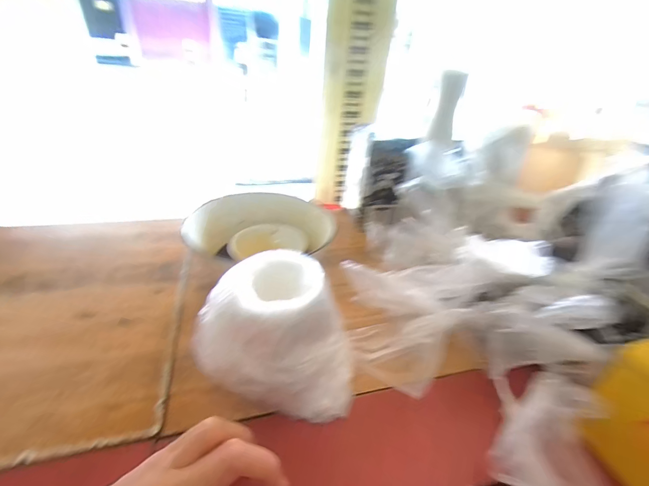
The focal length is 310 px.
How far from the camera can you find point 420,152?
0.40 m

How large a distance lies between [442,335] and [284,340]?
0.588 ft

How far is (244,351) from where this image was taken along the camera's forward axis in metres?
0.25

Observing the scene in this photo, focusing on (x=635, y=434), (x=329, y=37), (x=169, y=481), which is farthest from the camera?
(x=329, y=37)

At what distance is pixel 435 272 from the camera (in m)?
0.35

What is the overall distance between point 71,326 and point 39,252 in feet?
0.48

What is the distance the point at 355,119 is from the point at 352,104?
0.06 m

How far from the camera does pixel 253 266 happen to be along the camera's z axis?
0.29m

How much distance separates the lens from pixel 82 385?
11.47 inches

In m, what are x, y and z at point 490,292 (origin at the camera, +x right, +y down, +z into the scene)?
(0.197, 0.059, 0.368)

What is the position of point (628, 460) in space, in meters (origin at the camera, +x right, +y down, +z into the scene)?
(0.244, 0.174, 0.248)

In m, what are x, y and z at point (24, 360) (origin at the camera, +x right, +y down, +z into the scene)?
(-0.301, 0.118, 0.311)

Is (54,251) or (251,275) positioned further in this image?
(54,251)

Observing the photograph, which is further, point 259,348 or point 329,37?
point 329,37

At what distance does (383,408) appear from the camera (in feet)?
0.94

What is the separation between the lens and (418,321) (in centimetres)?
34.6

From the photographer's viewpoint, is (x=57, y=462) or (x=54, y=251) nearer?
(x=57, y=462)

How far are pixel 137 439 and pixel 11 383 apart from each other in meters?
0.14

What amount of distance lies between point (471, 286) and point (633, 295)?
17.8 centimetres

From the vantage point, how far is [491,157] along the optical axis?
18.34 inches

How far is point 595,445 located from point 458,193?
0.34 metres

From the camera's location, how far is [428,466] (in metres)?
0.26

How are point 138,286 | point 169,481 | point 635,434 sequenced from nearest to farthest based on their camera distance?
point 169,481
point 635,434
point 138,286
